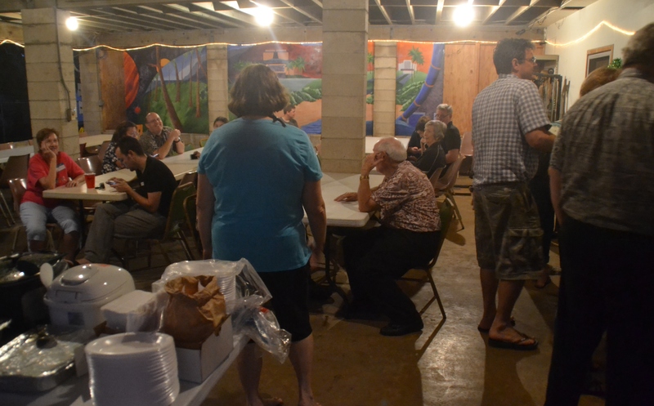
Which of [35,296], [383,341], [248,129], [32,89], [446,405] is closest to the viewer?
[35,296]

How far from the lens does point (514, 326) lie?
134 inches

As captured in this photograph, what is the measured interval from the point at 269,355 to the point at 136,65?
35.9 ft

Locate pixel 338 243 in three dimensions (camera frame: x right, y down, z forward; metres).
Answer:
(0.08, 0.29, 3.61)

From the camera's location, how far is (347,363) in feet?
9.68

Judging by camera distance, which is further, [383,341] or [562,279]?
[383,341]

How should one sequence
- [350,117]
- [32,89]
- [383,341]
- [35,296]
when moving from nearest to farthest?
[35,296]
[383,341]
[350,117]
[32,89]

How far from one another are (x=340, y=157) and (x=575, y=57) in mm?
5038

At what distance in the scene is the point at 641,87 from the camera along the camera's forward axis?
173 cm

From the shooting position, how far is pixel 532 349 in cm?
307

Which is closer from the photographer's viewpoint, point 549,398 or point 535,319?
point 549,398

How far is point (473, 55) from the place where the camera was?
1040 centimetres

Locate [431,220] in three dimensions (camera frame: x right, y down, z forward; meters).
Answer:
(0.66, 0.11, 3.27)

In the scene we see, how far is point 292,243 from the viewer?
2.00m

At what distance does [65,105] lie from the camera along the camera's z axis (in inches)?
287

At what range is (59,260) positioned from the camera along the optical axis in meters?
1.58

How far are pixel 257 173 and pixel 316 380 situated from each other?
140cm

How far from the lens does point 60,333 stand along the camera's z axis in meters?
1.37

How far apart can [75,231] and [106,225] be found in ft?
1.56

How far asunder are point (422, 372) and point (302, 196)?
1412 mm

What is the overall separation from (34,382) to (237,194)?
0.92 metres

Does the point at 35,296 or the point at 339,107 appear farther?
the point at 339,107

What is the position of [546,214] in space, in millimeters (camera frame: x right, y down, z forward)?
(1675, 87, 3951)
